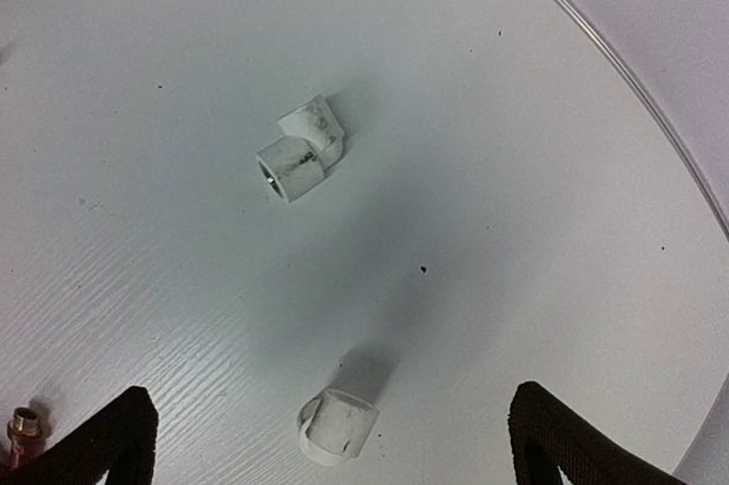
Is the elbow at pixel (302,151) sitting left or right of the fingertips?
Left.
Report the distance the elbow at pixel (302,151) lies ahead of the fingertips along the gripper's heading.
0.18 m.
